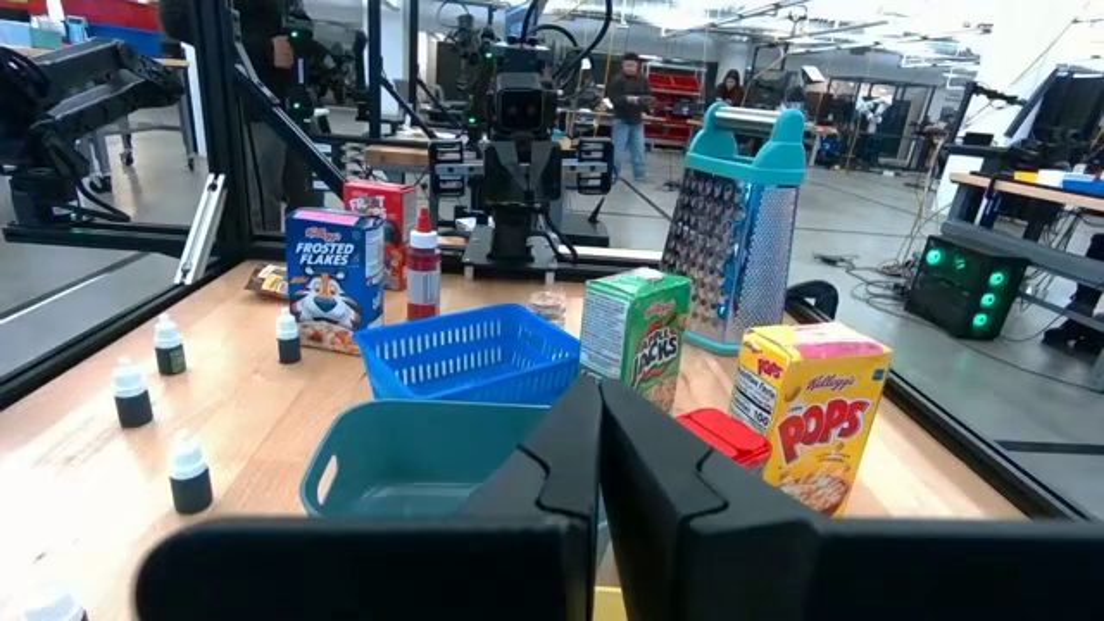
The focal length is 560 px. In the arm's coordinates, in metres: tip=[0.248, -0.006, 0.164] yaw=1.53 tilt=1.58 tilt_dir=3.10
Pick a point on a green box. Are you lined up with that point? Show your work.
Green box: pixel (639, 301)
Going straight down, the gripper lands: below the image
Gap right in the image ~ 0.052 m
Gap up in the image ~ 0.249 m
Image right, in the arm's axes = (cos(yaw), sin(yaw)) = (cos(1.53), sin(1.53)) = (0.041, 0.999)
Image up, in the arm's axes = (-sin(yaw), cos(yaw)) = (-0.999, 0.041)
Move = gap right * image right + gap up * image up = 0.052 * (0.041, 0.999) + 0.249 * (-0.999, 0.041) = (-0.247, 0.062) m
Goal = tip + move = (0.248, -0.006) + (-0.247, 0.062) = (0.001, 0.056) m
Distance to move = sqrt((-0.247)**2 + 0.062**2) = 0.255 m
Lined up (within 0.02 m)? 0.255 >= 0.02, so no
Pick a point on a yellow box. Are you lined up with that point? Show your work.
Yellow box: pixel (815, 368)
Going straight down, the gripper lands: below the image
Gap right in the image ~ 0.138 m
Gap up in the image ~ 0.177 m
Image right, in the arm's axes = (cos(yaw), sin(yaw)) = (cos(1.53), sin(1.53)) = (0.041, 0.999)
Image up, in the arm's axes = (-sin(yaw), cos(yaw)) = (-0.999, 0.041)
Move = gap right * image right + gap up * image up = 0.138 * (0.041, 0.999) + 0.177 * (-0.999, 0.041) = (-0.171, 0.145) m
Goal = tip + move = (0.248, -0.006) + (-0.171, 0.145) = (0.077, 0.139) m
Distance to move = sqrt((-0.171)**2 + 0.145**2) = 0.224 m
Lined up (within 0.02 m)? 0.224 >= 0.02, so no
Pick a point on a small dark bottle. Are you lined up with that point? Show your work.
Small dark bottle: pixel (131, 395)
Going straight down, the gripper lands: below the image
Gap right in the image ~ -0.283 m
Gap up in the image ~ 0.236 m
Image right, in the arm's axes = (cos(yaw), sin(yaw)) = (cos(1.53), sin(1.53)) = (0.041, 0.999)
Image up, in the arm's axes = (-sin(yaw), cos(yaw)) = (-0.999, 0.041)
Move = gap right * image right + gap up * image up = -0.283 * (0.041, 0.999) + 0.236 * (-0.999, 0.041) = (-0.247, -0.273) m
Goal = tip + move = (0.248, -0.006) + (-0.247, -0.273) = (0.001, -0.279) m
Distance to move = sqrt((-0.247)**2 + (-0.273)**2) = 0.368 m
Lined up (within 0.02 m)? 0.368 >= 0.02, so no
